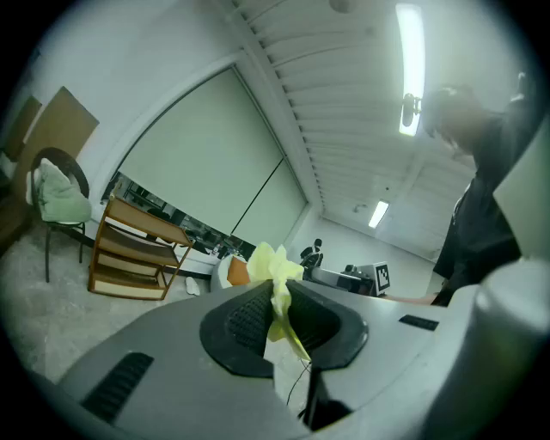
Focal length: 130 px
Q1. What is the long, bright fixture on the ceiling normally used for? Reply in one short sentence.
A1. It is used to light up the room.

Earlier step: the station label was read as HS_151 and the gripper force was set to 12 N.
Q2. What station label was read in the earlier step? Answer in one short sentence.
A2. The station label was read as HS_151.

Q3. Which is closer: the spot at column 327, row 116, the spot at column 291, row 239?
A3. Looks like the spot at column 327, row 116.

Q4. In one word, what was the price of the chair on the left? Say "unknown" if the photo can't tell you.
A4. Unknown

Q5. If I'm looking through this camera, how far away is the cloth @ column 276, row 273?
A5. About 0.11 meters from the camera.

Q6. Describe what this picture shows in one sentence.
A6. A dark gripper holds a crumpled pale yellow item in a room with a wooden shelf, a chair, large window blinds and a person in dark clothing standing on the right.

Q7. Find the difference in distance from the camera, the spot at column 333, row 266 versus the spot at column 273, row 227.
A7. Depth difference is 0.65 meters.

Q8. Looking at this photo, what's the depth of the spot at column 329, row 228?
A8. The spot at column 329, row 228 sits about 4.24 meters away.

